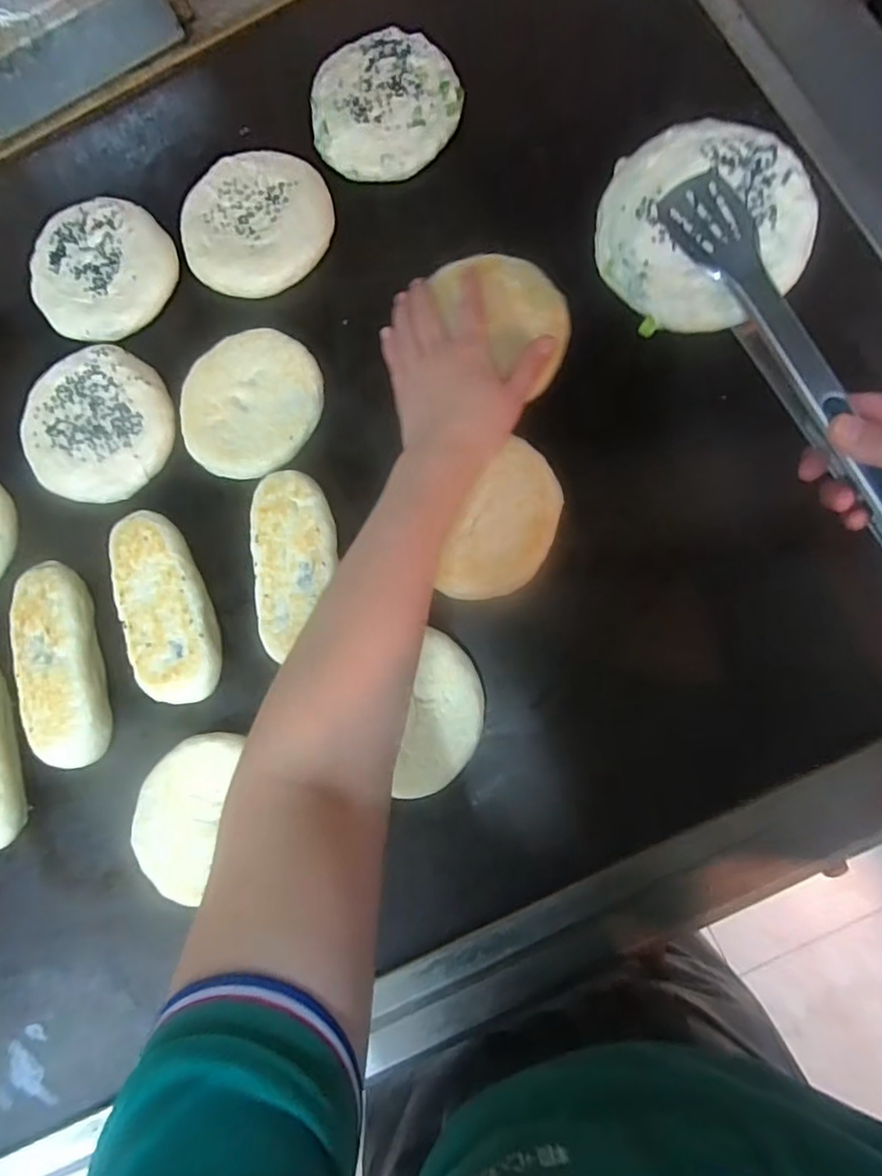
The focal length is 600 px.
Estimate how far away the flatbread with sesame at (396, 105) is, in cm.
49.5
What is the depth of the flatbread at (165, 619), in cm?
45.4
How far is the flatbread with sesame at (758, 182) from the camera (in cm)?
36.8
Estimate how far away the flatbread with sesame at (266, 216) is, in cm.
49.5
